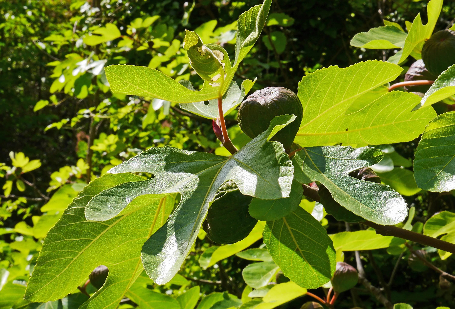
I want to know how far the green fig leaf at (194, 191) is from the green fig at (268, 110). Report lengths in millimetres. Just the number.
Answer: 77
how far away is the green fig at (268, 110) from the camera in this shot
Report lengths in millimetres. Just the number.
Answer: 372
How far back from the lens is the green fig leaf at (194, 191)? Report lengths in millimetres. Just the number.
Answer: 351
Which sits in front relative to the camera, the spot at (368, 190) or the orange stem at (224, 130)?
Answer: spot at (368, 190)
Range to the spot at (374, 213)? Report lengths in millimetres. Just the number.
Answer: 320
